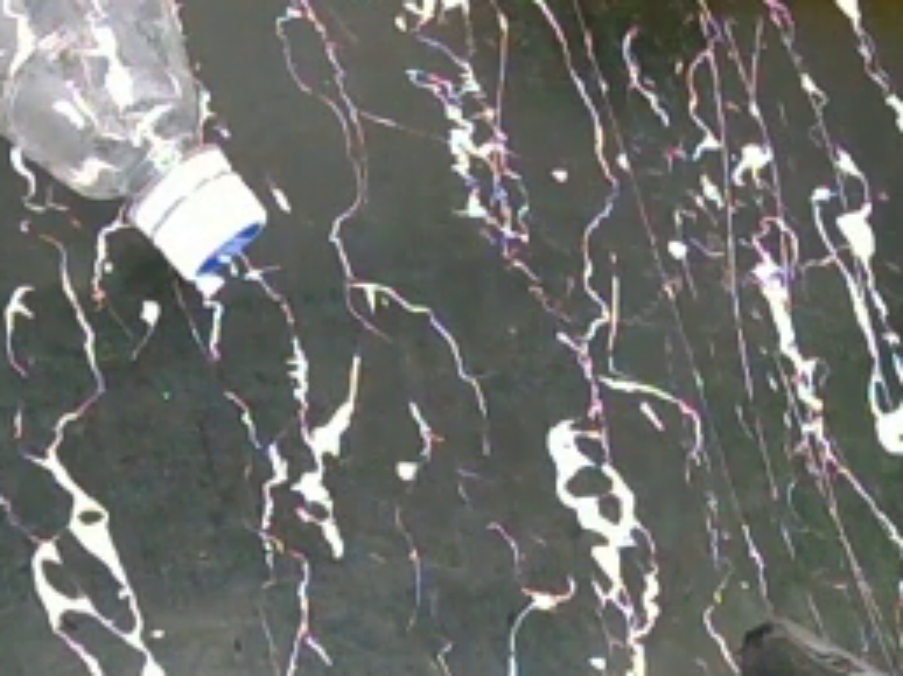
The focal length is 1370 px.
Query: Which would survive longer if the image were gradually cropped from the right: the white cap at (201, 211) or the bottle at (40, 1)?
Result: the bottle
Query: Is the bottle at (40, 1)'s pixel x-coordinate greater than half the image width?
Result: no
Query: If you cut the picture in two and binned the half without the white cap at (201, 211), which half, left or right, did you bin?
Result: right
